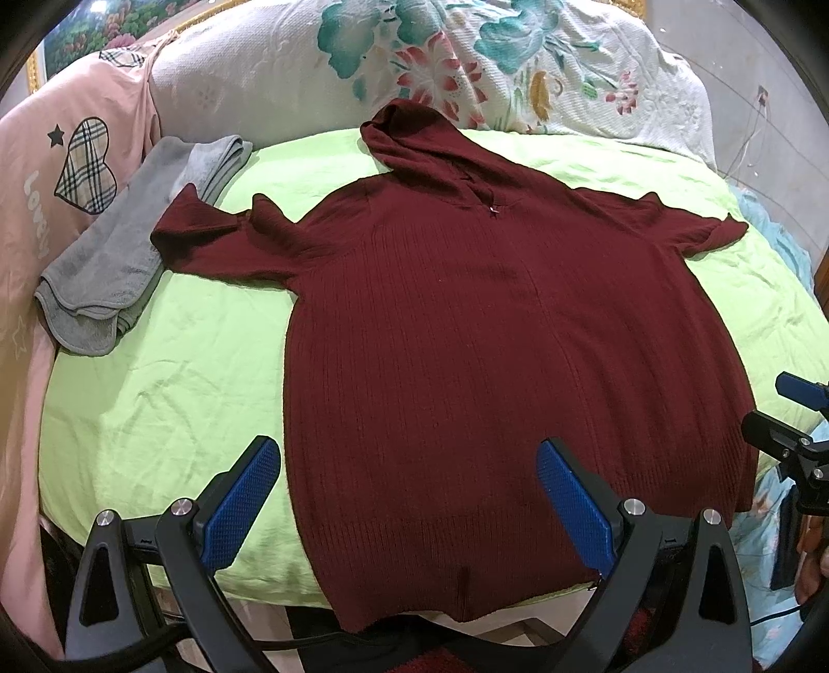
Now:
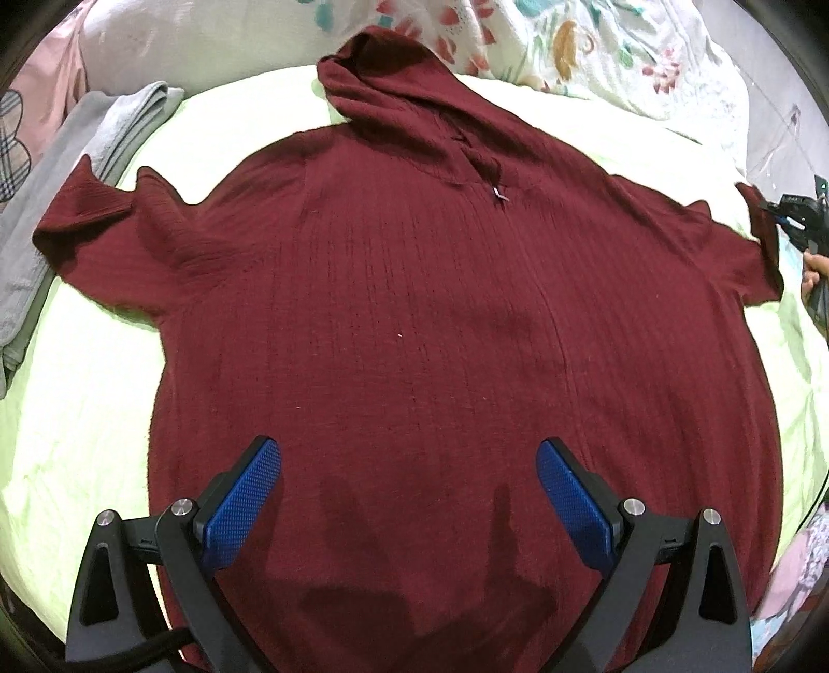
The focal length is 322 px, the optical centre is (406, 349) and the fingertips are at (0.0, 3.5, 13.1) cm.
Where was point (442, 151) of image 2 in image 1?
[455, 187]
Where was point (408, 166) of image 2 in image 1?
[434, 199]
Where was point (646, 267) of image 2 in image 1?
[596, 241]
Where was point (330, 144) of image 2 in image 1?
[383, 187]
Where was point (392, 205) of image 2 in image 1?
[428, 221]
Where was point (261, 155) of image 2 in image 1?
[339, 193]
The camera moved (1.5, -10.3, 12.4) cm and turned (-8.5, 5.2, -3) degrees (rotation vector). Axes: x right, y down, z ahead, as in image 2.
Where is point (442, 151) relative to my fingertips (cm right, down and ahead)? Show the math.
Match in image 1: (455, 187)
Lens distortion: large, but it mostly cancels out here
With the camera's turn undone = (455, 187) rotated by (8.5, -5.2, 3) degrees = (439, 127)
Disparity in y = 127 - 151 = -24 px
Pixels from centre = 127 - 349 = -222 px
Depth = (focal length * move down - pixels from centre * move ahead) / disparity = (322 * (-10.3) - (-222) * 12.4) / (-24) = (-3316.6 - (-2752.8)) / (-24) = -563.8 / (-24) = 23.5 cm
Right of the camera: about 3.1 cm
Down from the camera: about -16.9 cm
Offset = (right, down, depth) - fingertips = (3.1, -16.9, 23.5) - (0.0, 3.5, 13.1) = (3.1, -20.4, 10.4) cm
Between the fingers? no
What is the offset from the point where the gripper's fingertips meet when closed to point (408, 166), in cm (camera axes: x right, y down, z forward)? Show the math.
Match in image 1: (434, 199)
Lens distortion: large, but it mostly cancels out here
With the camera's turn undone = (434, 199) rotated by (8.5, -5.2, 3) degrees = (416, 138)
Disparity in y = 138 - 166 = -28 px
Pixels from centre = 138 - 349 = -211 px
Depth = (focal length * move down - pixels from centre * move ahead) / disparity = (322 * (-10.3) - (-211) * 12.4) / (-28) = (-3316.6 - (-2616.4)) / (-28) = -700.2 / (-28) = 25.0 cm
Right of the camera: about 0.2 cm
Down from the camera: about -16.1 cm
Offset = (right, down, depth) - fingertips = (0.2, -16.1, 25.0) - (0.0, 3.5, 13.1) = (0.2, -19.6, 11.9) cm
Between the fingers? no
